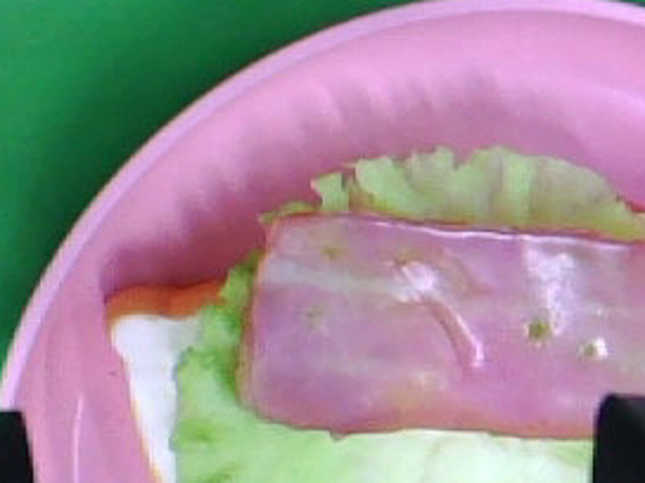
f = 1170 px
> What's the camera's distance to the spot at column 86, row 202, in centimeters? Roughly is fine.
25cm
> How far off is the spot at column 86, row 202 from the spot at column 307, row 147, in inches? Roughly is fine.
2in
